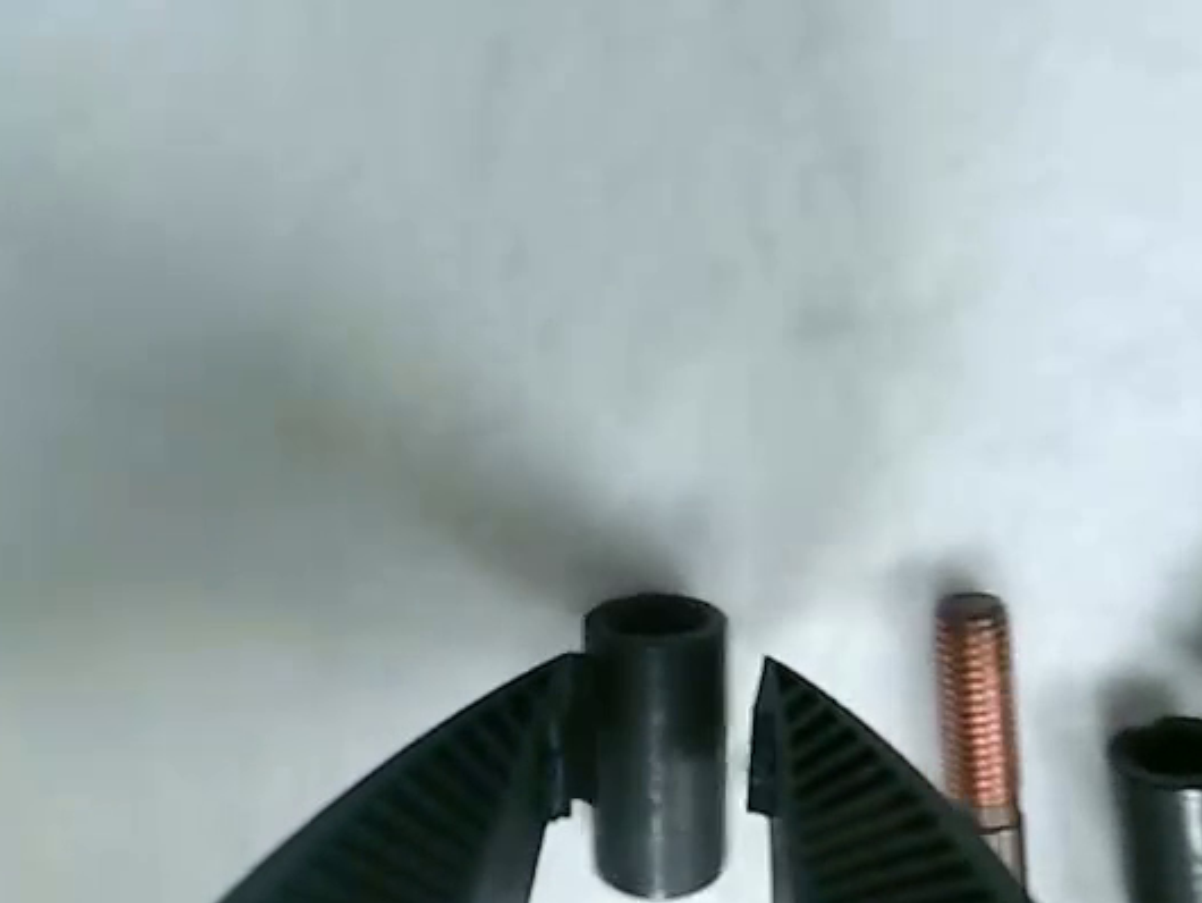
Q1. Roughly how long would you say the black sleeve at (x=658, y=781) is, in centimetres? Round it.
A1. 4 centimetres

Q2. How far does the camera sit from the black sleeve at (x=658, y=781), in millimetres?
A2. 125 millimetres

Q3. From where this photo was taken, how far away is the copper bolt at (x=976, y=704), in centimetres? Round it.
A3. 14 centimetres

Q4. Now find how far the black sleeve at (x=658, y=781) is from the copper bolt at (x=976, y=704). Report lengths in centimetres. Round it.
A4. 4 centimetres

